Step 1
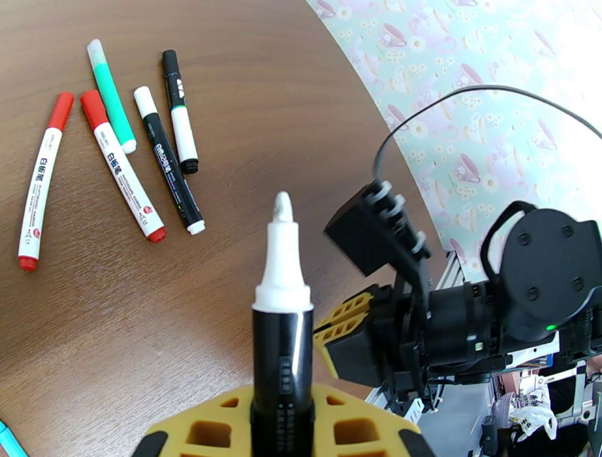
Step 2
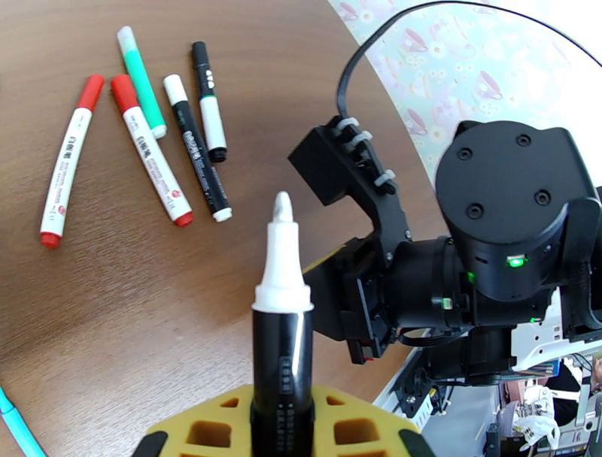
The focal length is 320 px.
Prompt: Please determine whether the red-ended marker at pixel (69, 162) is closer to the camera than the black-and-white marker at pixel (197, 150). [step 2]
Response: Yes

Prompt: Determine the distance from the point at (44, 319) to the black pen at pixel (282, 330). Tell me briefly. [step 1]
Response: Estimated: 0.191m.

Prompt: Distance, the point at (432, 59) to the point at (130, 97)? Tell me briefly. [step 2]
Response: approx 0.613m

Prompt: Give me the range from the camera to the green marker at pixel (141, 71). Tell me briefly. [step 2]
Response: About 0.227m from the camera.

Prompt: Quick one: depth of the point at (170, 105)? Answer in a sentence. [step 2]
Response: It's roughly 0.255m from the lens.

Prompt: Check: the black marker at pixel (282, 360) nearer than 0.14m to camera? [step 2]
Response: Yes

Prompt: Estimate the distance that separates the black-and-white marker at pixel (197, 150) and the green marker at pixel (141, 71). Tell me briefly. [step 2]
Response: Best guess: 0.095m.

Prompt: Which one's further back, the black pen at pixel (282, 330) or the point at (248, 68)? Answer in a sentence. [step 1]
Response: That would be the point at (248, 68).

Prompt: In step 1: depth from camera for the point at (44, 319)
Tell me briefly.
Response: Roughly 0.160m.

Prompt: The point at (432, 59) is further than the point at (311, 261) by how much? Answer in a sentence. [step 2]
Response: My estimate is 0.225m.

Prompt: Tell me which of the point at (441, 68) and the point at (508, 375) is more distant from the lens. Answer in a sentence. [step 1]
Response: The more distant is the point at (508, 375).

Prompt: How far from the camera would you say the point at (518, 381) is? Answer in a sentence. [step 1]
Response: Its depth is about 0.702m.

